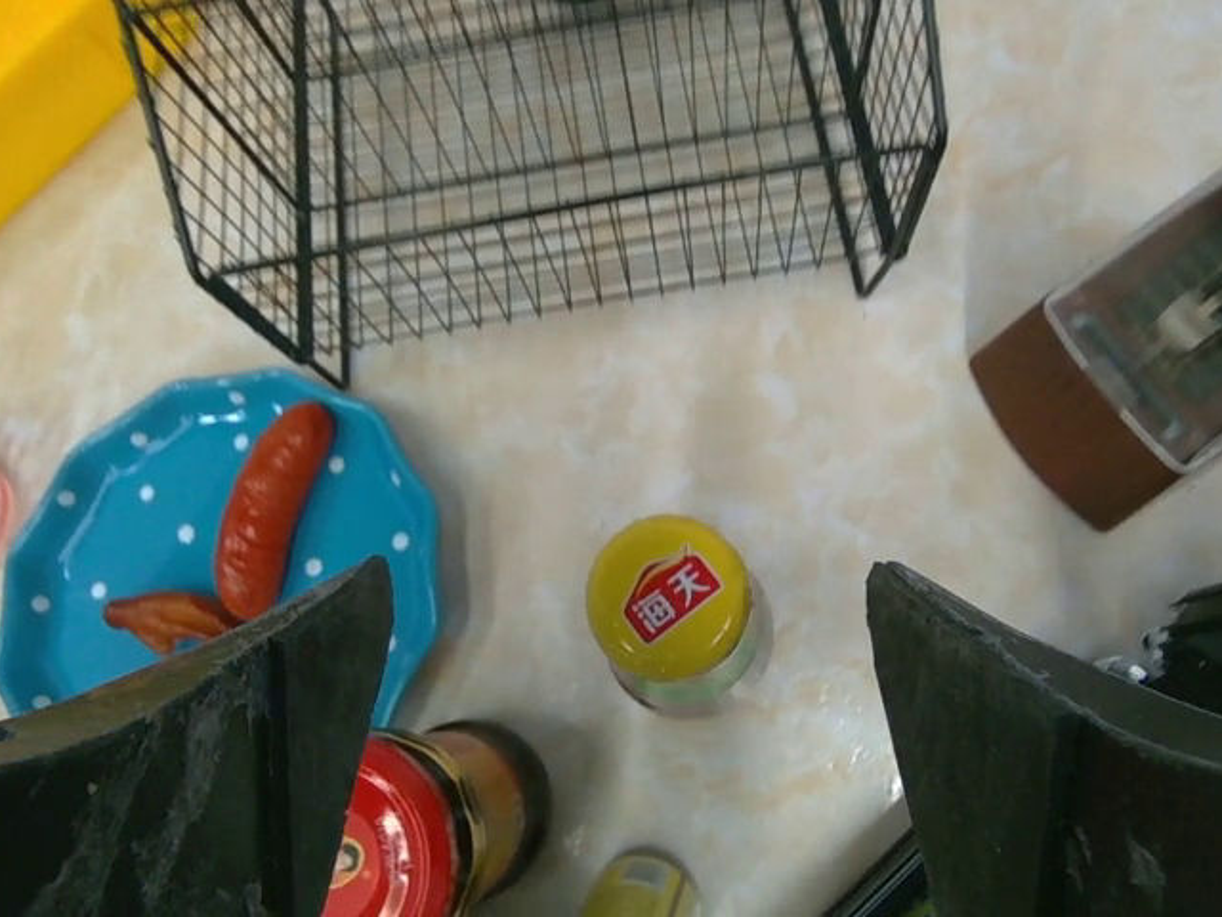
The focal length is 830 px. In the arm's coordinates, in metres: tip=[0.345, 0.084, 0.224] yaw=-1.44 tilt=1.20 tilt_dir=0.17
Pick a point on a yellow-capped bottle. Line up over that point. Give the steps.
Yellow-capped bottle: at (669, 597)
Spot straight below the gripper: (636, 592)
Gap right in the image ≈ 0.007 m
Gap up in the image ≈ -0.001 m
Image right, in the arm's axes = (cos(yaw), sin(yaw)) = (cos(-1.44), sin(-1.44)) = (0.130, -0.991)
Image up, in the arm's axes = (-sin(yaw), cos(yaw)) = (0.991, 0.130)
Move = gap right × image right + gap up × image up = 0.007 × (0.130, -0.991) + (-0.001) × (0.991, 0.130) = (0.000, -0.007) m
Target = tip + move = (0.345, 0.084) + (0.000, -0.007) = (0.345, 0.077) m
Distance to move = √(0.000² + (-0.007)²) = 0.007 m
Lined up before the move (within 0.02 m)? 0.007 < 0.02, so yes
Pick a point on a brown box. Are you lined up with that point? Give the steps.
Brown box: at (1177, 306)
Spot straight below the gripper: (636, 592)
Gap right in the image ≈ 0.163 m
Gap up in the image ≈ 0.102 m
Image right, in the arm's axes = (cos(yaw), sin(yaw)) = (cos(-1.44), sin(-1.44)) = (0.130, -0.991)
Image up, in the arm's axes = (-sin(yaw), cos(yaw)) = (0.991, 0.130)
Move = gap right × image right + gap up × image up = 0.163 × (0.130, -0.991) + 0.102 × (0.991, 0.130) = (0.122, -0.148) m
Target = tip + move = (0.345, 0.084) + (0.122, -0.148) = (0.467, -0.064) m
Distance to move = √(0.122² + (-0.148)²) = 0.192 m
Lined up (within 0.02 m)? 0.192 ≥ 0.02, so no
